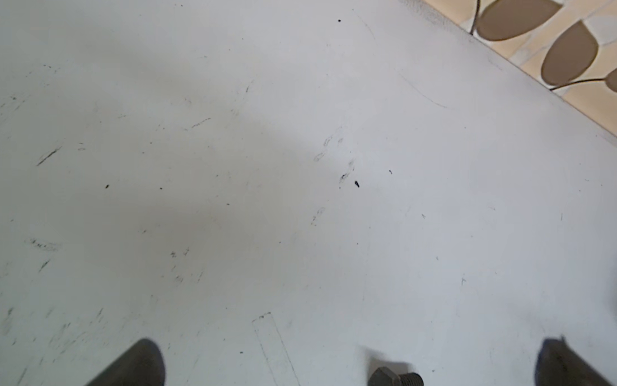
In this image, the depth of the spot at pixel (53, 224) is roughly 0.21 m.
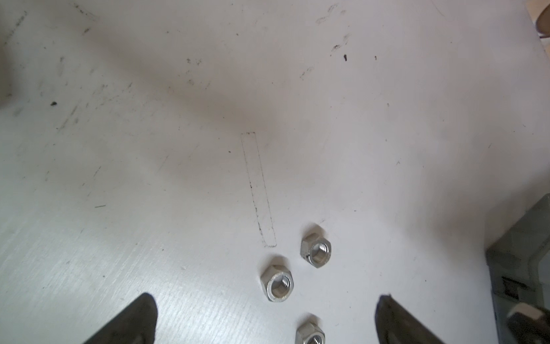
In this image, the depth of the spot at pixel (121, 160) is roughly 0.14 m.
